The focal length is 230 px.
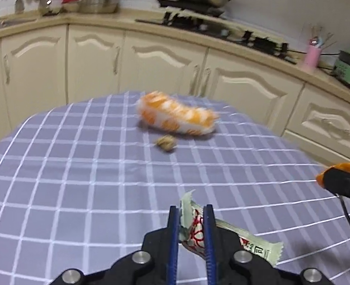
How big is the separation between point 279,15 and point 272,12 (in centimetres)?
4.1

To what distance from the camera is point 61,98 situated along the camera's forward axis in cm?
125.7

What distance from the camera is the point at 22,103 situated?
98.2 centimetres

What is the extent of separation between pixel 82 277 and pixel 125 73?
3.569 feet

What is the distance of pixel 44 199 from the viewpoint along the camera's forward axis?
208 mm

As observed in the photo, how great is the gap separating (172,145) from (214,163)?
0.201ft

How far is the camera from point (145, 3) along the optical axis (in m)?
1.391

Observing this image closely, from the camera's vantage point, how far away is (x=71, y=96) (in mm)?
1278

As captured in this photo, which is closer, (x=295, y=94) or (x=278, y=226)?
(x=278, y=226)

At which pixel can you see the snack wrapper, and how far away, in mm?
(259,246), 119 mm

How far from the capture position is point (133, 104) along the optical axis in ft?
1.349

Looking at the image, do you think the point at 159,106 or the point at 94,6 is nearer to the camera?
the point at 159,106

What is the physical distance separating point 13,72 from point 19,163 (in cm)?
92.5

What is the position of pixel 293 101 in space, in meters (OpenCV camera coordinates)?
(0.461, -0.169, 0.804)

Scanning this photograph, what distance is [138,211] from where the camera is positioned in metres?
0.221

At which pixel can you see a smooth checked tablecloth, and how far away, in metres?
[57,189], 0.223 metres

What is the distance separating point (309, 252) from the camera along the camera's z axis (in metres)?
0.197

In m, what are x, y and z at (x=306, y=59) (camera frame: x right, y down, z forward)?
(0.703, -0.463, 1.037)

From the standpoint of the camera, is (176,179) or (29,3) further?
(29,3)
